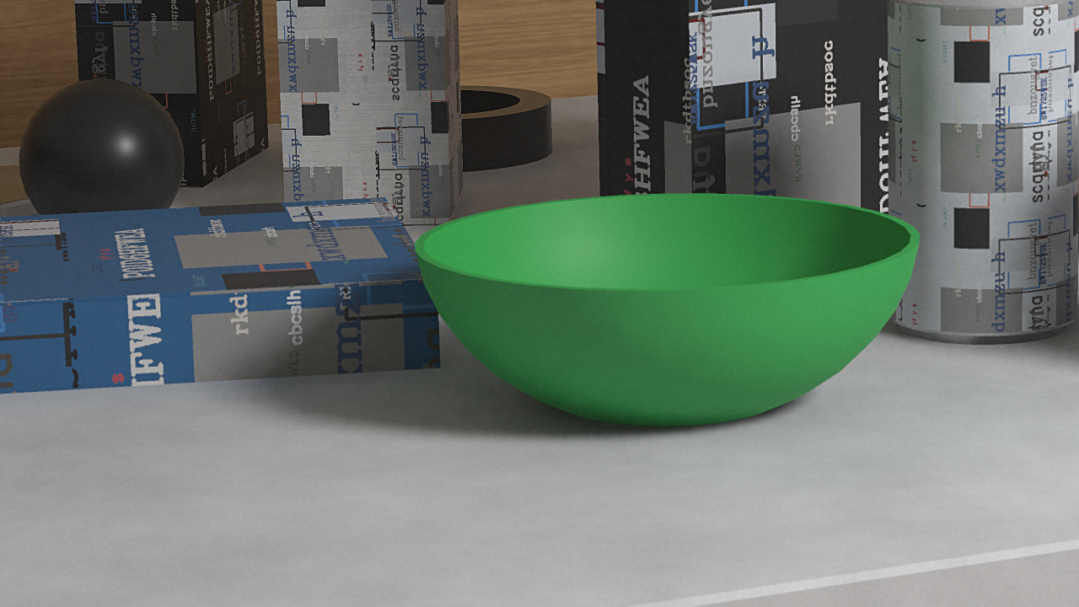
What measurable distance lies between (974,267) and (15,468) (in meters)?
0.340

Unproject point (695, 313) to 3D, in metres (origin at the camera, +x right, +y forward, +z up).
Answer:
(0.047, 1.065, -0.003)

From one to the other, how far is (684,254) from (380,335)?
109 millimetres

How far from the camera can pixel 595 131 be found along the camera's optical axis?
5.526 feet

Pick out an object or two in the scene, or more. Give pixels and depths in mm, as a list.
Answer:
- bowl (668, 330): 1067 mm

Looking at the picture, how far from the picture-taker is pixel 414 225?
1461 mm

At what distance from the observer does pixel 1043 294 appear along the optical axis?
121.6 cm

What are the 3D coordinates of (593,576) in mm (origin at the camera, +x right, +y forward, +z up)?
(15, 956, -74)

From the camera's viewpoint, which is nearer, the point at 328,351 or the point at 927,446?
the point at 927,446

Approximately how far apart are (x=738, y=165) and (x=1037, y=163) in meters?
0.158

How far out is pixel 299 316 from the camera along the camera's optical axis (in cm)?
119.4

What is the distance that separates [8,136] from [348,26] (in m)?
0.501

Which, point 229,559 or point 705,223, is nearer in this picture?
point 229,559

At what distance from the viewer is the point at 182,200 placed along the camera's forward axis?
153.2cm

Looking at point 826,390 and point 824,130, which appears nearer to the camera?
point 826,390

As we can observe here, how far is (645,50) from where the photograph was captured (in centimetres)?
133.2

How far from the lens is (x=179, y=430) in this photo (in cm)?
112.8

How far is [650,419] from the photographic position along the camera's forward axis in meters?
1.108
